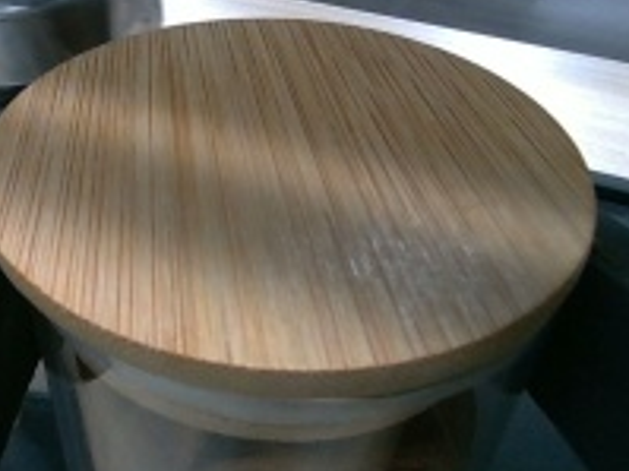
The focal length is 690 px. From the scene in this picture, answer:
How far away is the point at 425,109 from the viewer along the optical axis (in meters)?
0.079

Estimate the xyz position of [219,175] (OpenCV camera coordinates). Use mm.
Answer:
(-9, -6, 65)

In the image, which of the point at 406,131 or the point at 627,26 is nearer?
the point at 406,131

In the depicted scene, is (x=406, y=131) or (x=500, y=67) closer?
(x=406, y=131)

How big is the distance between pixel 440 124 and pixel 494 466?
0.121m

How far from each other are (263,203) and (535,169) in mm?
28

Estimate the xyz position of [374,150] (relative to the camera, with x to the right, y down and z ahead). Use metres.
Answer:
(0.006, -0.009, 0.071)

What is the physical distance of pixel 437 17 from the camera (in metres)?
1.843

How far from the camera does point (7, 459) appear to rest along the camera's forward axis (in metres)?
0.159

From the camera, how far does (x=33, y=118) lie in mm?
70

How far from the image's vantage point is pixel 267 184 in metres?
0.065

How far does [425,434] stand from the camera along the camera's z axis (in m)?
0.062

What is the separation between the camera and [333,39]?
0.090m

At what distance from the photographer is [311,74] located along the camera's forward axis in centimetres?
8.3

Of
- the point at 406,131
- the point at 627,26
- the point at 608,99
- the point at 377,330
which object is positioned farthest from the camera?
the point at 627,26

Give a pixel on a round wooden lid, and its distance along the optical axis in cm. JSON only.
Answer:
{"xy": [282, 194], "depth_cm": 6.4}

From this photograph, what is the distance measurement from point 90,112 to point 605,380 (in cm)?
6.1

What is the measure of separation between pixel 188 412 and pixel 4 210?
0.080ft
